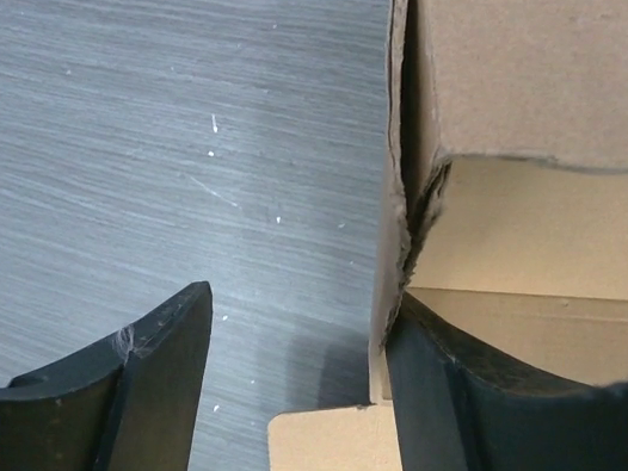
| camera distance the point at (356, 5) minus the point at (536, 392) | 17.6 cm. |
